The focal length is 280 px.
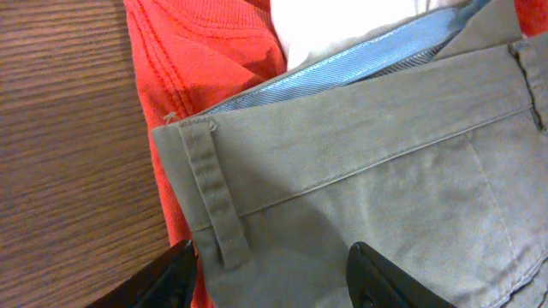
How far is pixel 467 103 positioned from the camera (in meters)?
0.139

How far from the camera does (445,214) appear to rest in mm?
122

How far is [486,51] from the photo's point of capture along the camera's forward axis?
0.490 ft

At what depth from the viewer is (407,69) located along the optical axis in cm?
13.4

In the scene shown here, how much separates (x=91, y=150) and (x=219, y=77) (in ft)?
0.193

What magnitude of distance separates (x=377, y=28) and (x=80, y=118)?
0.140 metres

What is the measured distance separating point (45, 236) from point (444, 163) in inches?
6.53

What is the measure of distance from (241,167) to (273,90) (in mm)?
38

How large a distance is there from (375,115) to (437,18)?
0.073 meters

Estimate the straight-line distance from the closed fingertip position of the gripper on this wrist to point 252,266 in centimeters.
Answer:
0.9

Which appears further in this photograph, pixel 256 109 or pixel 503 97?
pixel 503 97

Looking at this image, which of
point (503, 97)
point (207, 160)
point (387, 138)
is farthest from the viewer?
point (503, 97)

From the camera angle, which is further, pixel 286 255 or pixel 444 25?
pixel 444 25

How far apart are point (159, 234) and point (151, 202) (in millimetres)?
13

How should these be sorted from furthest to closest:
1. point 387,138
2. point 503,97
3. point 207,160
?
1. point 503,97
2. point 387,138
3. point 207,160

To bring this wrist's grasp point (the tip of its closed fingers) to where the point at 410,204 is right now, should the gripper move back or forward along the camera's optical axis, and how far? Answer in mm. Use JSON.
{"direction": "forward", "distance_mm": 23}

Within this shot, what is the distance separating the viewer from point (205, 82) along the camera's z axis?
0.115m

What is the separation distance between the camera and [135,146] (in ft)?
0.378

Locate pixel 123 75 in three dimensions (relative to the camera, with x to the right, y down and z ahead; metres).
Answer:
(-0.064, -0.033, 0.119)

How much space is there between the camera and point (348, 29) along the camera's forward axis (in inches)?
5.27

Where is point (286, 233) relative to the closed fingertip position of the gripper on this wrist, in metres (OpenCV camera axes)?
(0.006, -0.005, 0.008)

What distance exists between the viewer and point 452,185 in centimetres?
12.6

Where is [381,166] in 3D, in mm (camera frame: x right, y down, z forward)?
(47, 6, 118)

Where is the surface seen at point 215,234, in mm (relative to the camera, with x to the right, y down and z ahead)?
(-19, 28, 96)

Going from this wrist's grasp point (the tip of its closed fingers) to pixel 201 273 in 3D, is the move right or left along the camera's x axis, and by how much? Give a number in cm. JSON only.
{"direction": "left", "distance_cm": 2.4}

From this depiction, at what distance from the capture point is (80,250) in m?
0.102

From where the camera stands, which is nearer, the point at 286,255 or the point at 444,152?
the point at 286,255
